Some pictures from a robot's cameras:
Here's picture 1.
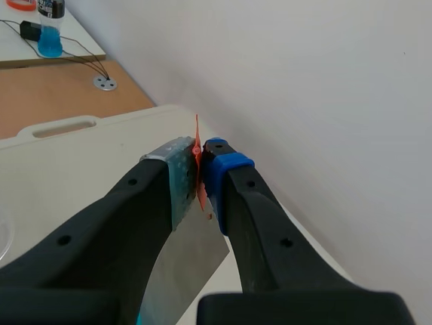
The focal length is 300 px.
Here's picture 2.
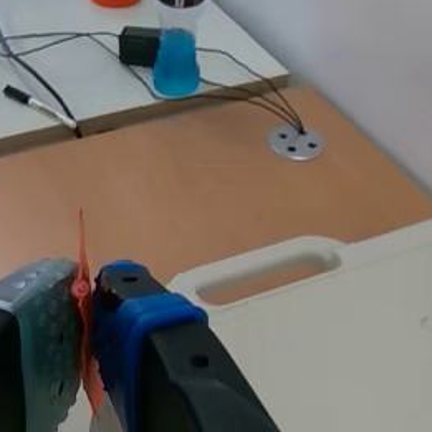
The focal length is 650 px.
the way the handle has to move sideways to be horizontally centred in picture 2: left.
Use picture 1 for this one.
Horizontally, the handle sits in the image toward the left.
